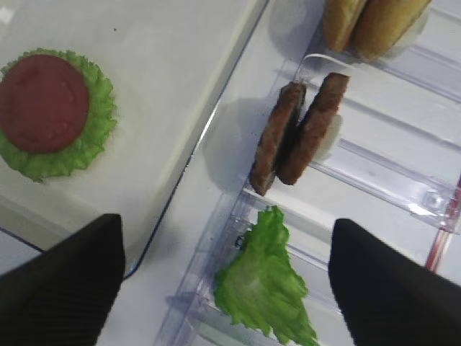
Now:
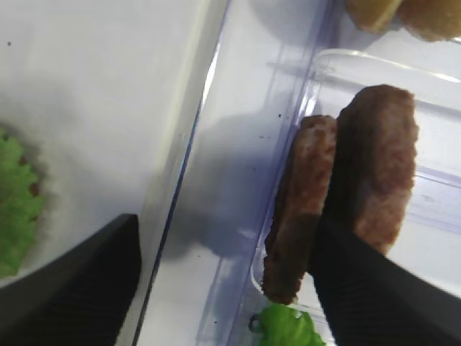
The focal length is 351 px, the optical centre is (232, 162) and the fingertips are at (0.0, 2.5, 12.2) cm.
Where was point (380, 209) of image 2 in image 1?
[319, 117]
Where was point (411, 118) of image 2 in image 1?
[344, 83]
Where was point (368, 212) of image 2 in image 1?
[312, 119]
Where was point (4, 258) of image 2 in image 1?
[81, 157]
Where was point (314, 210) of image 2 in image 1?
[284, 116]
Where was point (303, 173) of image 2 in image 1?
[282, 98]
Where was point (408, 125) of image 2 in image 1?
[342, 86]
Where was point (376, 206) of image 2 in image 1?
[317, 116]
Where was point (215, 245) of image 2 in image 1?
[220, 182]
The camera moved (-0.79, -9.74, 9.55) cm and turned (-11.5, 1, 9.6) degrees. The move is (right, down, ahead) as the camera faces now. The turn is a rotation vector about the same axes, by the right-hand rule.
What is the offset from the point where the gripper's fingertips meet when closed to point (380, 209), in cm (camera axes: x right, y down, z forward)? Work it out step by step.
Same point in image 1: (319, 117)
Lens distortion: small
Corrected for the turn = (319, 117) rotated by (11.5, -1, -9.6) degrees = (302, 29)
Parallax in y = 29 - 209 = -180 px
Pixels from centre = 29 - 162 = -133 px
Depth = (focal length × move down - pixels from centre × move ahead) / parallax = (351 × (-9.74) - (-133) × 9.55) / (-180) = (-3418.74 - (-1270.15)) / (-180) = -2148.59 / (-180) = 11.9 cm
Right of the camera = (x - centre x) × depth / focal length = (380 - 232) × 11.9 / 351 = 5.0 cm
Down from the camera = (y - centre y) × depth / focal length = (209 - 162) × 11.9 / 351 = 1.6 cm
Offset = (right, down, depth) - fingertips = (5.0, 1.6, 11.9) - (0.0, 2.5, 12.2) = (5.0, -0.9, -0.3) cm
Would closing now pinch that exact spot? no
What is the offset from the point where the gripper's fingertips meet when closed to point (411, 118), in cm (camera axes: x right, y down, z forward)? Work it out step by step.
Same point in image 1: (344, 83)
Lens distortion: small
Corrected for the turn = (344, 83) rotated by (11.5, -1, -9.6) degrees = (323, -14)
Parallax in y = -14 - 118 = -132 px
Pixels from centre = -14 - 162 = -176 px
Depth = (focal length × move down - pixels from centre × move ahead) / parallax = (351 × (-9.74) - (-176) × 9.55) / (-132) = (-3418.74 - (-1680.8)) / (-132) = -1737.94 / (-132) = 13.2 cm
Right of the camera = (x - centre x) × depth / focal length = (411 - 232) × 13.2 / 351 = 6.7 cm
Down from the camera = (y - centre y) × depth / focal length = (118 - 162) × 13.2 / 351 = -1.7 cm
Offset = (right, down, depth) - fingertips = (6.7, -1.7, 13.2) - (0.0, 2.5, 12.2) = (6.7, -4.2, 1.0) cm
Would closing now pinch that exact spot? no
